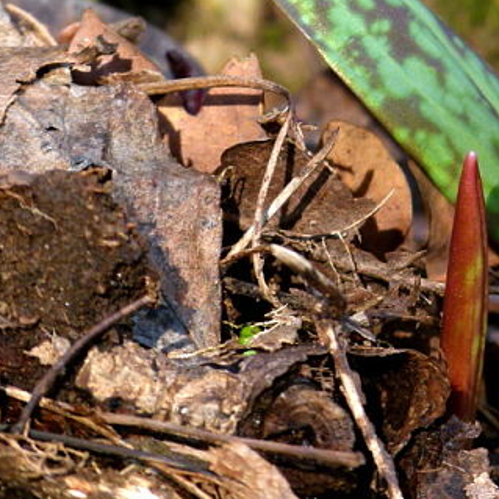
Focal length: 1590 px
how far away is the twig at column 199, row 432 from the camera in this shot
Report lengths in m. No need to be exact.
0.17 m
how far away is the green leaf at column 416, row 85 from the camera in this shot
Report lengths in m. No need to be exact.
0.20 m
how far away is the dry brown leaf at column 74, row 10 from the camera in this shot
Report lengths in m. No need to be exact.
0.24 m
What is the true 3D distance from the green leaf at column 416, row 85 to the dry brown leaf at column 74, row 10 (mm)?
67 mm
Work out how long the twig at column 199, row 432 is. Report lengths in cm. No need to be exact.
4 cm
